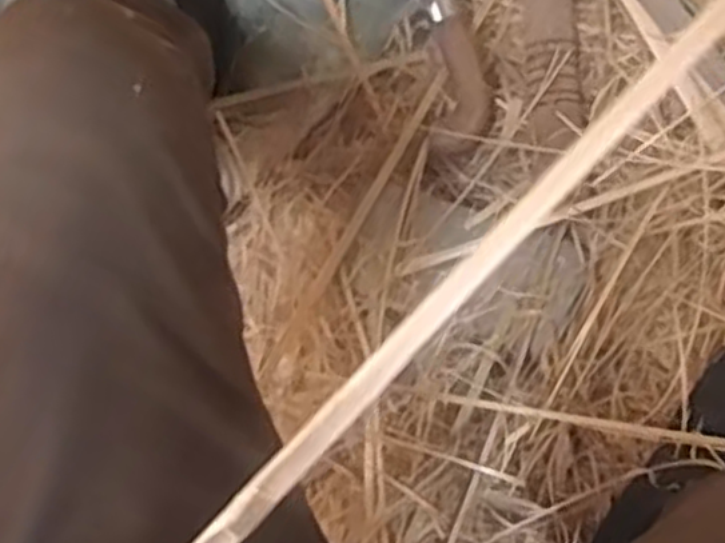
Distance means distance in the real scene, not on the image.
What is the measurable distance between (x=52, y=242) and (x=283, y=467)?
155 millimetres

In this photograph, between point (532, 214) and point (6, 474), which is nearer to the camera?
point (532, 214)

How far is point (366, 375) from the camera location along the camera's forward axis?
1.255ft

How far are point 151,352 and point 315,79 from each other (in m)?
0.484

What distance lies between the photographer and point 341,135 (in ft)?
3.021

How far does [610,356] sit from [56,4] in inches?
20.69

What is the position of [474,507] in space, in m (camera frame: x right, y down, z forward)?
(0.091, 0.190, 0.758)

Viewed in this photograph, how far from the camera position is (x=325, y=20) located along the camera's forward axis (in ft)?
2.902

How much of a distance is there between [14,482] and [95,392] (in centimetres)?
5.2

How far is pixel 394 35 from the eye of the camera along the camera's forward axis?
935 millimetres

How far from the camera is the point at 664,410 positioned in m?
0.789

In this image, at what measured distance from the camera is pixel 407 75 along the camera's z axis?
0.939m

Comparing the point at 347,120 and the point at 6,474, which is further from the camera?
the point at 347,120

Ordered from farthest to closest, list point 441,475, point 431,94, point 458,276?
point 431,94
point 441,475
point 458,276

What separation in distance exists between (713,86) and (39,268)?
587mm

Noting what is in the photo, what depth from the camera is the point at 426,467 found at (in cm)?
79.3

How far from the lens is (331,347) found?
840mm

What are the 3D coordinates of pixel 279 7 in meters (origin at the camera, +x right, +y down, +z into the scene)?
(-0.073, -0.241, 0.884)

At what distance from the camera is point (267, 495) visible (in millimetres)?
378

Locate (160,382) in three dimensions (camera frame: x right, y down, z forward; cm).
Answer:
(-9.2, 5.1, 45.3)

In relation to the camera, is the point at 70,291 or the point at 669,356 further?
the point at 669,356

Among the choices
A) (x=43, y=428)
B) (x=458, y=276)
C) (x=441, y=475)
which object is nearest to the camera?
(x=458, y=276)

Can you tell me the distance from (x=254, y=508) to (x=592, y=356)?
1.542ft
